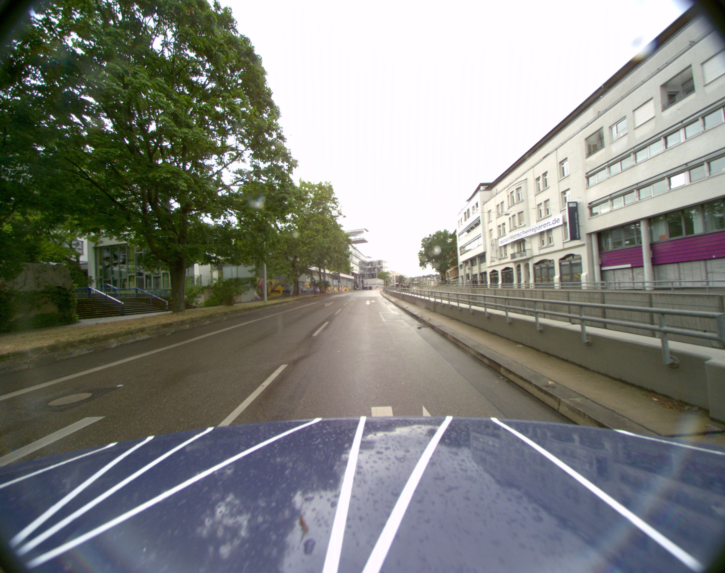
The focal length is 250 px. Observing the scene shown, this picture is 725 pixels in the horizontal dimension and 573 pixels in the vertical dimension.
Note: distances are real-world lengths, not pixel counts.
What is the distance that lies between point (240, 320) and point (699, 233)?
31.5m

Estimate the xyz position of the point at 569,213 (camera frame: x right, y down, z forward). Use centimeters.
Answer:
(2119, -784, 2625)

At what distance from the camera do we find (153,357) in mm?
6757

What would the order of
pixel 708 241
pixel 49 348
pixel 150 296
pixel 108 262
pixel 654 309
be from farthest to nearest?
pixel 108 262 > pixel 150 296 > pixel 708 241 > pixel 654 309 > pixel 49 348

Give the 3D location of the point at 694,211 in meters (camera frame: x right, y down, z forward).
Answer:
(23.78, -5.56, 18.32)

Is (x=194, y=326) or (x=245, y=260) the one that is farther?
(x=245, y=260)

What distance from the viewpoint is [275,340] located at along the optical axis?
8.41 m

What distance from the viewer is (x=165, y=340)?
29.5 ft

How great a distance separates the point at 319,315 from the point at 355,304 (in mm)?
6390

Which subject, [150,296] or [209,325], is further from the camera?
[150,296]

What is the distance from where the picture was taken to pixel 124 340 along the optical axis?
335 inches

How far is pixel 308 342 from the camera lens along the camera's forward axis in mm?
7969

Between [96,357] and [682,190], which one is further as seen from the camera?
[682,190]

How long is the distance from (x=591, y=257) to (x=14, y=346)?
37861 mm

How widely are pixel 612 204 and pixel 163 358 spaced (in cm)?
3348

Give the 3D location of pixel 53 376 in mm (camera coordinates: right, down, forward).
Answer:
(-6662, 1867, 5471)

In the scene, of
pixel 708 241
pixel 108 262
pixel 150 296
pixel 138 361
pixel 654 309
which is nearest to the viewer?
pixel 138 361

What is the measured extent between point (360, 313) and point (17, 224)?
13.1 m

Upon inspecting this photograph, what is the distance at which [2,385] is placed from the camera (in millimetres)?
5051

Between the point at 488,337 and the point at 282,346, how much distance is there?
5744mm

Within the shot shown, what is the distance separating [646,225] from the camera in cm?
2066

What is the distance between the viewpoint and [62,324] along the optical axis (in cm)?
1419

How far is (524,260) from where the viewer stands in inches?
1400
